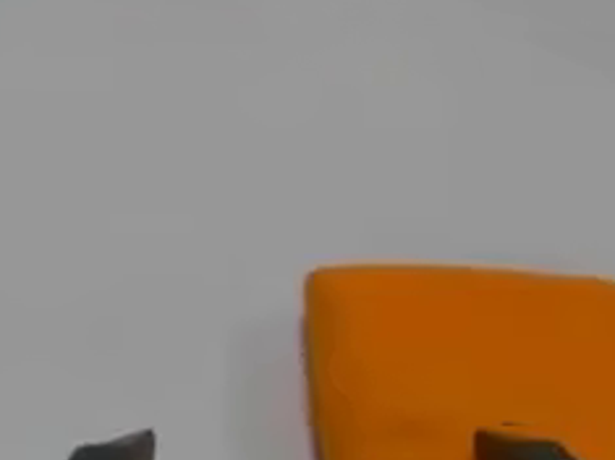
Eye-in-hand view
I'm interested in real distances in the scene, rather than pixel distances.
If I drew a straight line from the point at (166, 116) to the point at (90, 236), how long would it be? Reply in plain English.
Going straight from the point at (166, 116) to the point at (90, 236) covers 3.1 inches.

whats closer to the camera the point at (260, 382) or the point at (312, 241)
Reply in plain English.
Comparing how far the point at (260, 382) and the point at (312, 241) are from the camera, the nearer is the point at (260, 382).

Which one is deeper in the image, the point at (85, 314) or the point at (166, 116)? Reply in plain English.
Out of the point at (166, 116) and the point at (85, 314), the one further from the camera is the point at (166, 116).

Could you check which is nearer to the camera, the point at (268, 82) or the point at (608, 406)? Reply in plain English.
Between the point at (268, 82) and the point at (608, 406), the one that comes first in depth is the point at (608, 406).

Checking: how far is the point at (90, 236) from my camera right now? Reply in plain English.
The range from the camera to the point at (90, 236) is 12.3 inches.

